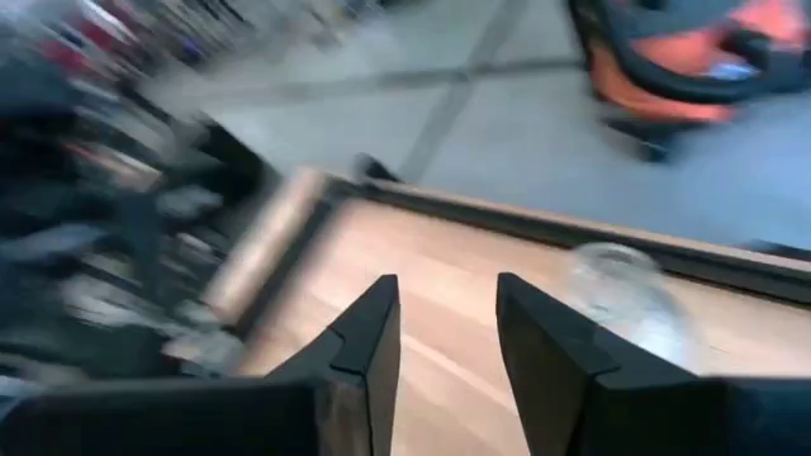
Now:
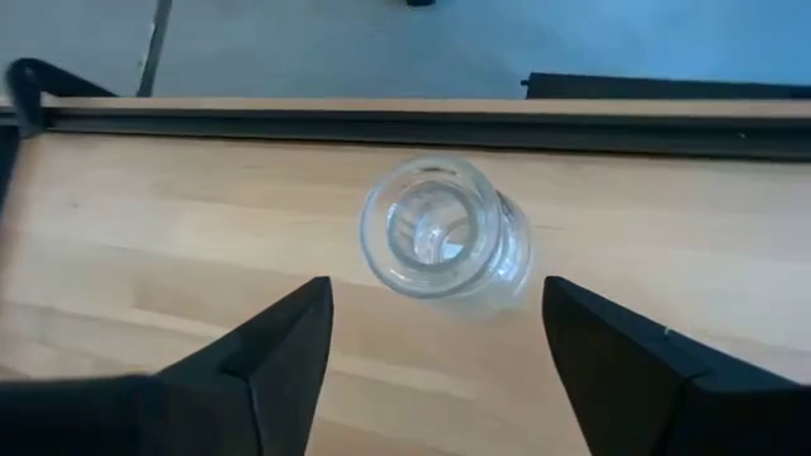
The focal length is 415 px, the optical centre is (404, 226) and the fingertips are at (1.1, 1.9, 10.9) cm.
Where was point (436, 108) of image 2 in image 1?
[632, 234]
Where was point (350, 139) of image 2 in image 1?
[565, 245]
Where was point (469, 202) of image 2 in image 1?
[629, 277]
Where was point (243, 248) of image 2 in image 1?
[463, 300]
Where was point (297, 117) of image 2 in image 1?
[533, 222]
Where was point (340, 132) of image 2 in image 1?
[560, 238]
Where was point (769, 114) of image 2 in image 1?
out of view
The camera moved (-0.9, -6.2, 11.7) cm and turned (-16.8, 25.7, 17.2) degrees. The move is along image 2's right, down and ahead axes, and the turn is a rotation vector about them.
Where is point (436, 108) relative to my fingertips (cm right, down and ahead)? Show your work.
Same point in image 1: (632, 234)
Lens distortion: small
With the camera's turn undone = (632, 234) rotated by (16.8, -25.7, -17.2) degrees = (409, 79)
Shift in y = 79 − 108 = -29 px
Pixels from centre = 79 − 226 = -147 px
Depth = (focal length × move down − pixels from centre × move ahead) / shift = (415 × (-6.2) − (-147) × 11.7) / (-29) = (-2573 − (-1719.9)) / (-29) = -853.1 / (-29) = 29.4 cm
Right of the camera = (x − centre x) × depth / focal length = (436 − 404) × 29.4 / 415 = 2.3 cm
Down from the camera = (y − centre y) × depth / focal length = (108 − 226) × 29.4 / 415 = -8.4 cm
Offset = (right, down, depth) − fingertips = (2.3, -8.4, 29.4) − (1.1, 1.9, 10.9) = (1.2, -10.3, 18.5) cm
Between the fingers? no
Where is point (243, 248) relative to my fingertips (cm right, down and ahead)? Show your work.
Same point in image 1: (463, 300)
Lens distortion: small
With the camera's turn undone = (463, 300) rotated by (16.8, -25.7, -17.2) degrees = (275, 185)
Shift in y = 185 − 248 = -63 px
Pixels from centre = 185 − 226 = -41 px
Depth = (focal length × move down − pixels from centre × move ahead) / shift = (415 × (-6.2) − (-41) × 11.7) / (-63) = (-2573 − (-479.7)) / (-63) = -2093.3 / (-63) = 33.2 cm
Right of the camera = (x − centre x) × depth / focal length = (243 − 404) × 33.2 / 415 = -12.9 cm
Down from the camera = (y − centre y) × depth / focal length = (248 − 226) × 33.2 / 415 = 1.8 cm
Offset = (right, down, depth) − fingertips = (-12.9, 1.8, 33.2) − (1.1, 1.9, 10.9) = (-14.0, -0.1, 22.3) cm
Between the fingers? no
